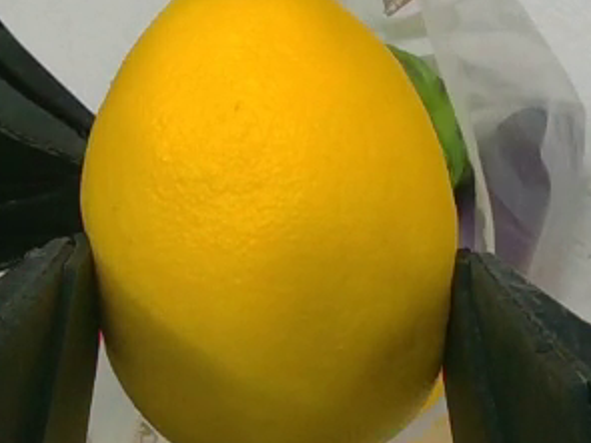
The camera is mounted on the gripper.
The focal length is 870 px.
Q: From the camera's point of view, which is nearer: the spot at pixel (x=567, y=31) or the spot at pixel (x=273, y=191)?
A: Looking at the spot at pixel (x=567, y=31) and the spot at pixel (x=273, y=191), what sits nearer the lens is the spot at pixel (x=273, y=191).
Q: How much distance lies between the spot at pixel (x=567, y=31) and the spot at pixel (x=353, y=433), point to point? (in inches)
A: The vector from the spot at pixel (x=567, y=31) to the spot at pixel (x=353, y=433) has a length of 15.0 in.
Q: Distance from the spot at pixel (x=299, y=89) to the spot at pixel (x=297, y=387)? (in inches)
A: distance from the spot at pixel (x=297, y=387) to the spot at pixel (x=299, y=89) is roughly 1.7 in
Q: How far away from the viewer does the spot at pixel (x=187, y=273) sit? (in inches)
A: In this image, the depth of the spot at pixel (x=187, y=273) is roughly 5.0 in.
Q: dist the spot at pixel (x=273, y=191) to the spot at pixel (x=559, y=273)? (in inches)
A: The Euclidean distance from the spot at pixel (x=273, y=191) to the spot at pixel (x=559, y=273) measures 13.3 in.
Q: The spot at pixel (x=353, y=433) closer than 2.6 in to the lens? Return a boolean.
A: False
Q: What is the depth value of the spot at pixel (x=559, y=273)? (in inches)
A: From the viewpoint of this photo, the spot at pixel (x=559, y=273) is 17.0 in away.
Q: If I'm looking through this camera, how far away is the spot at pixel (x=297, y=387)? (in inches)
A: The distance from the camera to the spot at pixel (x=297, y=387) is 5.1 in.
